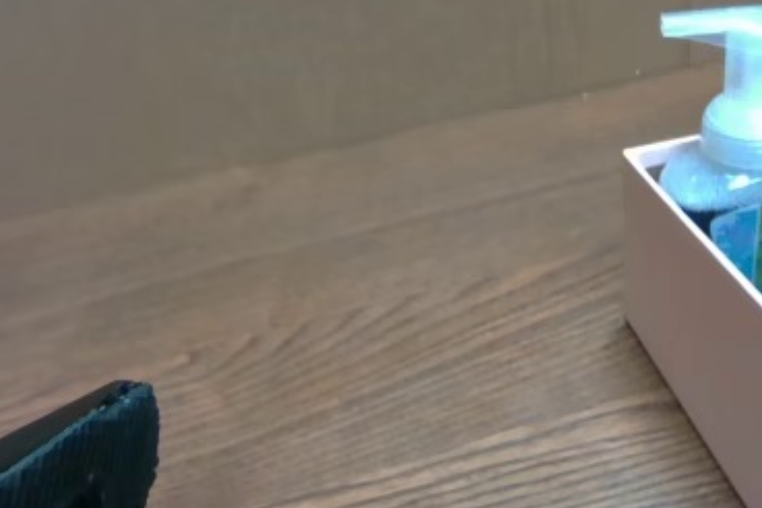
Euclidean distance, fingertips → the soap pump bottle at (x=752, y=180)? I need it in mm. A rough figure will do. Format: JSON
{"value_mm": 220}
